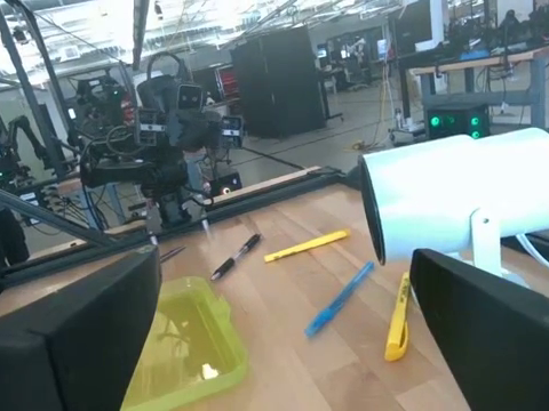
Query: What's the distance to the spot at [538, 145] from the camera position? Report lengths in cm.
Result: 31.0 cm, roughly.
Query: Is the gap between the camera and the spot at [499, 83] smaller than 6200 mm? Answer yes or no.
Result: yes
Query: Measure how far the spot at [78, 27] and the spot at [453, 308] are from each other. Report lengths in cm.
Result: Somewhere around 454.2 cm.
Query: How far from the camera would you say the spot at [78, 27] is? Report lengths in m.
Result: The depth is 3.670 m.
